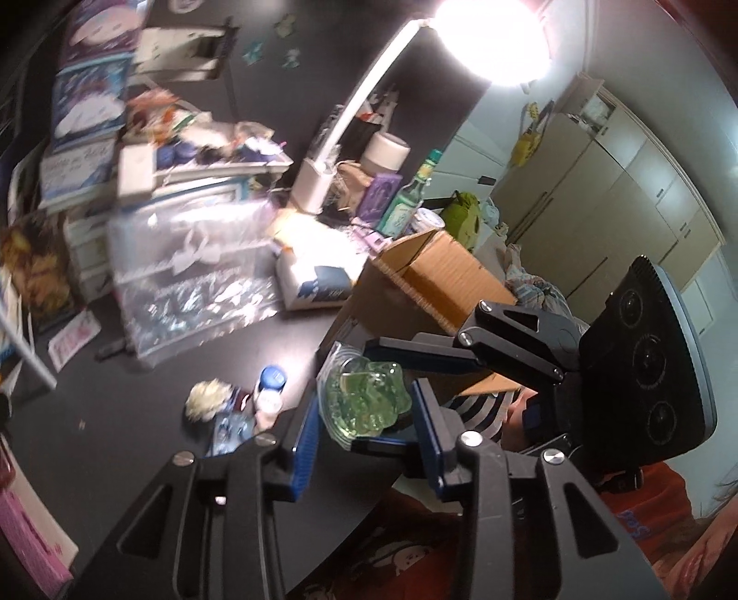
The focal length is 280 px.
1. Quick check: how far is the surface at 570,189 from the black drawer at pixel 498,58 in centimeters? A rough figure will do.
Not found.
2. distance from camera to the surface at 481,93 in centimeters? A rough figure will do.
~43 centimeters.
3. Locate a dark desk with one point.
138,415
